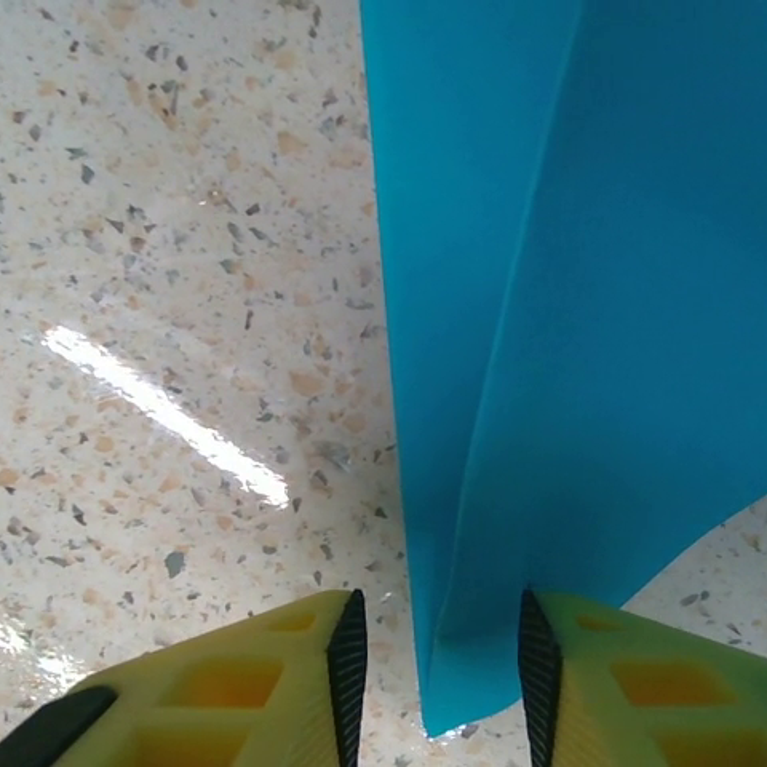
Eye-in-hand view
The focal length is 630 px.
image from the wrist: is it up or down to get on the teal paper at (643, 198)
Up, in the image.
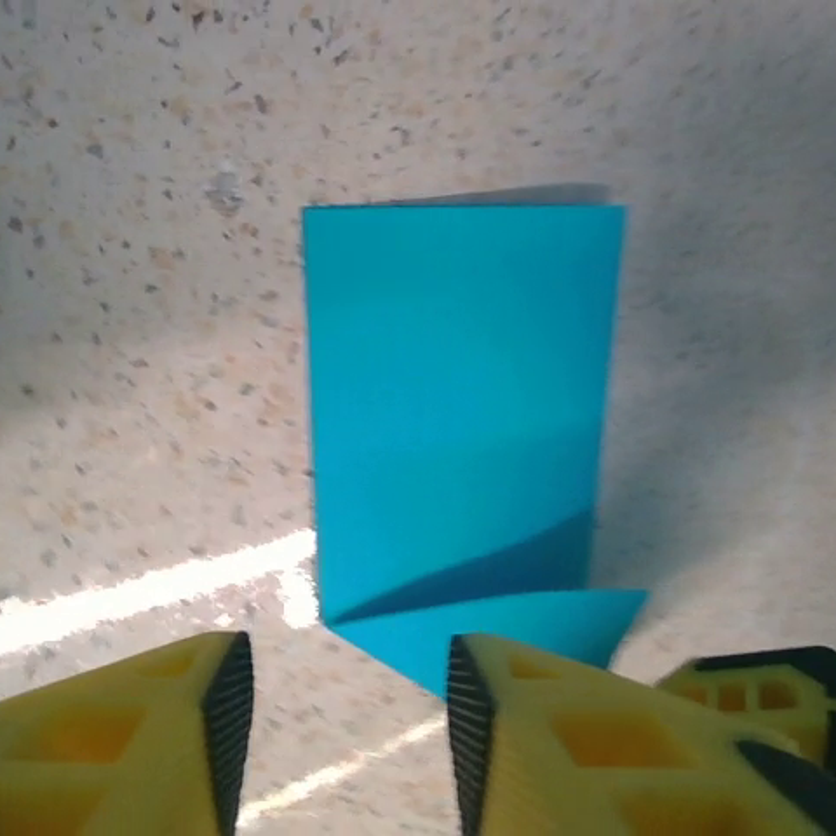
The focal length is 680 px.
image from the wrist: is it up or down to get on the thin teal-blue paper sheet at (462, 321)
Up, in the image.
